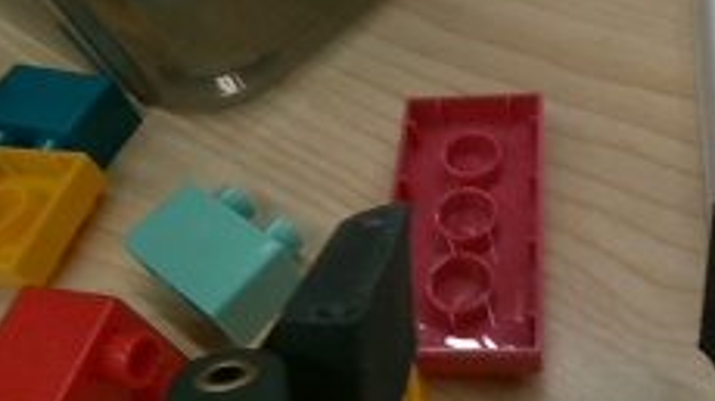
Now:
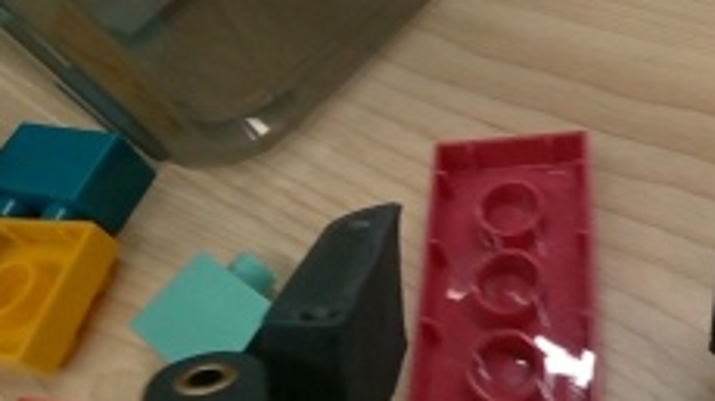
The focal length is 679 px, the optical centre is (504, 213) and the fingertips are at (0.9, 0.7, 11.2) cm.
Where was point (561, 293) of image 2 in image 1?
[512, 225]
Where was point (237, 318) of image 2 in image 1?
[224, 238]
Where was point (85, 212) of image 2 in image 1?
[77, 145]
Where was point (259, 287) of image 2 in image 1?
[244, 213]
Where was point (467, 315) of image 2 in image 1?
[429, 240]
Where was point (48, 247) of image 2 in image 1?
[38, 176]
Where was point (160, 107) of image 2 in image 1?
[154, 55]
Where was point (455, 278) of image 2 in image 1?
[419, 210]
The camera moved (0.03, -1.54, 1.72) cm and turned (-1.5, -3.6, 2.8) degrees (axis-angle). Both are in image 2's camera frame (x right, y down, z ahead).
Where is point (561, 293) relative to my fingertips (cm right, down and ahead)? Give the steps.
Same point in image 1: (512, 225)
Lens distortion: small
Corrected for the turn = (512, 225) rotated by (1.5, 3.6, -2.8) degrees = (555, 206)
Parallax in y = 206 - 293 = -87 px
Pixels from centre = 206 - 213 = -7 px
Depth = (focal length · move down - pixels from centre · move ahead) / parallax = (679 · (-1.54) - (-7) · 1.72) / (-87) = (-1045.66 - (-12.04)) / (-87) = -1033.62 / (-87) = 11.9 cm
Right of the camera = (x - centre x) · depth / focal length = (561 - 504) · 11.9 / 679 = 1.0 cm
Down from the camera = (y - centre y) · depth / focal length = (293 - 213) · 11.9 / 679 = 1.4 cm
Offset = (right, down, depth) - fingertips = (1.0, 1.4, 11.9) - (0.9, 0.7, 11.2) = (0.1, 0.7, 0.7) cm
Would the fingertips close on that exact spot? yes
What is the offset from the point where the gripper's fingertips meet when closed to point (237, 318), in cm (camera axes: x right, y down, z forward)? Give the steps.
Same point in image 1: (224, 238)
Lens distortion: small
Corrected for the turn = (224, 238) rotated by (1.5, 3.6, -2.8) degrees = (274, 232)
Parallax in y = 232 - 318 = -86 px
Pixels from centre = 232 - 213 = 19 px
Depth = (focal length · move down - pixels from centre · move ahead) / parallax = (679 · (-1.54) - 19 · 1.72) / (-86) = (-1045.66 - 32.68) / (-86) = -1078.34 / (-86) = 12.5 cm
Right of the camera = (x - centre x) · depth / focal length = (237 - 504) · 12.5 / 679 = -4.9 cm
Down from the camera = (y - centre y) · depth / focal length = (318 - 213) · 12.5 / 679 = 1.9 cm
Offset = (right, down, depth) - fingertips = (-4.9, 1.9, 12.5) - (0.9, 0.7, 11.2) = (-5.8, 1.2, 1.3) cm
Would the fingertips close on that exact spot? no
